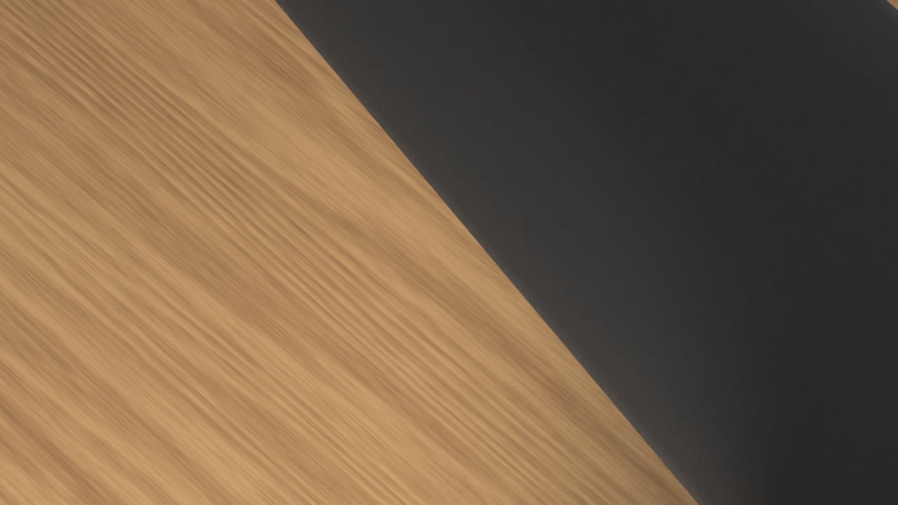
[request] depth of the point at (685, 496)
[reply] about 0.801 metres
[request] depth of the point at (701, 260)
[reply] about 0.283 metres
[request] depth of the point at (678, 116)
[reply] about 0.292 metres
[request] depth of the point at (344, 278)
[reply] about 0.843 metres
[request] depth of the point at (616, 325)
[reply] about 0.296 metres
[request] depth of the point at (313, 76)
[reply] about 0.886 metres
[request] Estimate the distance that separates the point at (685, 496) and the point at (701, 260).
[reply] about 0.527 metres
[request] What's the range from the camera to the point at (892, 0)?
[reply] about 0.905 metres
